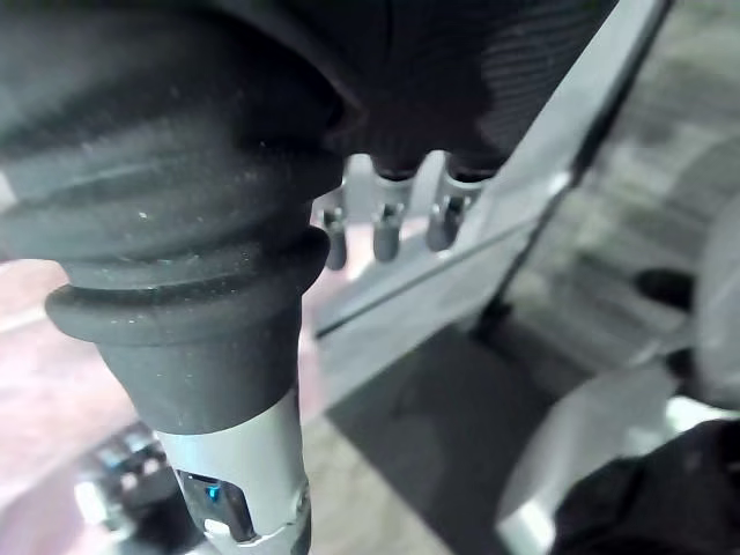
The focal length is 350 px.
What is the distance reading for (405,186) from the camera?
5.45 inches

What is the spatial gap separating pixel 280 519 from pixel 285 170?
0.309 feet

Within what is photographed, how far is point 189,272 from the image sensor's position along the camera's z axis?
54 mm

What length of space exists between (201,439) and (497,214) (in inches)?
31.17

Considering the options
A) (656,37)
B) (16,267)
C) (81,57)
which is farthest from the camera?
(656,37)

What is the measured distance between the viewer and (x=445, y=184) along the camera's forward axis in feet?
0.466

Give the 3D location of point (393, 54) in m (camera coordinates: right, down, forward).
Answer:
(0.005, -0.036, 0.054)

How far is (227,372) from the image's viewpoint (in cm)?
6.8

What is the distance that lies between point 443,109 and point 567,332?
2.989 feet

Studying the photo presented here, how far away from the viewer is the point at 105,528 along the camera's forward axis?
283mm

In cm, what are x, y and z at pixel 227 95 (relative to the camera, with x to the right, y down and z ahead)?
(-1.6, -2.3, 4.2)

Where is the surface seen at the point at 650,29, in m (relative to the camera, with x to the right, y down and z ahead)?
(0.476, -0.429, 0.559)

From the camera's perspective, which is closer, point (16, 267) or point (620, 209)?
point (16, 267)

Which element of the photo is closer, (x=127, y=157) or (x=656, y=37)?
(x=127, y=157)

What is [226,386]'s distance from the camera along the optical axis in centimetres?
7.0

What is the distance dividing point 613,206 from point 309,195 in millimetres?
823

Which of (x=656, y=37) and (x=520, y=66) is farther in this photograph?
(x=656, y=37)

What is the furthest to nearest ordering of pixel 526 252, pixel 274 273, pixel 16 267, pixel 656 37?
pixel 526 252
pixel 656 37
pixel 16 267
pixel 274 273

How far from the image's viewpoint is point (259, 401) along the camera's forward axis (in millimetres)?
77

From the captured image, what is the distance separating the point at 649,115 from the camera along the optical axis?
0.603 meters

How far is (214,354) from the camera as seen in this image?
6.5 centimetres

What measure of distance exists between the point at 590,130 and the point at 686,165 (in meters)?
0.169

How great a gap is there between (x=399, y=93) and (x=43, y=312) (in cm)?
25.1
